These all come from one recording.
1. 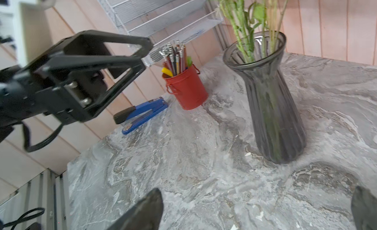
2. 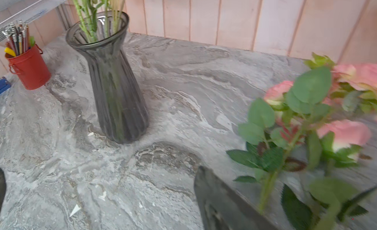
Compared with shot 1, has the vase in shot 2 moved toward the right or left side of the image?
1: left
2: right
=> 1
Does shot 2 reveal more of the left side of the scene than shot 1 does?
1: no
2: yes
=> 1
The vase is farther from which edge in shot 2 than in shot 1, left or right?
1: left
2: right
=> 2
